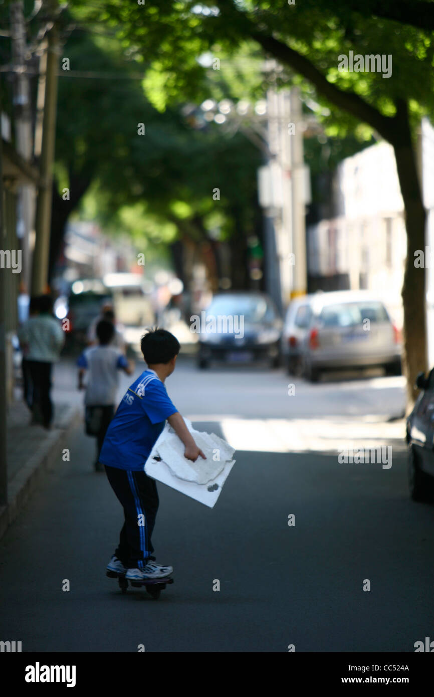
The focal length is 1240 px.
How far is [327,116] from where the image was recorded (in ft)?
57.2

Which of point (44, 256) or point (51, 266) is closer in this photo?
point (44, 256)

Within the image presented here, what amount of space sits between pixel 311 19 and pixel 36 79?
16890 mm

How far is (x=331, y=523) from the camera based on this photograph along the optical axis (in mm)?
9219

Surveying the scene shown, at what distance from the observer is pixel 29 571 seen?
762 cm

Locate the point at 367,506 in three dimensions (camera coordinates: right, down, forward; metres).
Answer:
(1.21, 1.27, 9.98)

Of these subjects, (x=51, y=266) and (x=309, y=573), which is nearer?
(x=309, y=573)

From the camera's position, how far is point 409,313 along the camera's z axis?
50.6 ft

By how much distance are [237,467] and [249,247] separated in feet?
99.7

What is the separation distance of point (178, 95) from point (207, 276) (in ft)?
146

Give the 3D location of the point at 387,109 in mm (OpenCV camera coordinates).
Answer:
(2324, -3259, 16922)

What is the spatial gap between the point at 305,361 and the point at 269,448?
1017 centimetres

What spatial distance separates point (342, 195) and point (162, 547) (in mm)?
32632

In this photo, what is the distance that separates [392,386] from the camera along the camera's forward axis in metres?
22.1

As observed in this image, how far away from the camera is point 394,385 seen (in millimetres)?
22234

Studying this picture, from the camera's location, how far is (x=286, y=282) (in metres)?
30.6

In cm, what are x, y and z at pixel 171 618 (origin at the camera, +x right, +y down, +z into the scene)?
(-23, 138, 635)

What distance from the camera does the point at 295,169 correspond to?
2878 centimetres

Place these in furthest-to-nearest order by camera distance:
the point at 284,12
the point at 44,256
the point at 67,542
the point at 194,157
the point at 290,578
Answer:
the point at 194,157 → the point at 44,256 → the point at 284,12 → the point at 67,542 → the point at 290,578

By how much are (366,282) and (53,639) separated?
31315 millimetres

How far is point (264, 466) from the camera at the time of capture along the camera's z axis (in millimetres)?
12492

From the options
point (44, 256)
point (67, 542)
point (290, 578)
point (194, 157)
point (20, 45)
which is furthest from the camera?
point (194, 157)

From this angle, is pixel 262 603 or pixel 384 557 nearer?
pixel 262 603
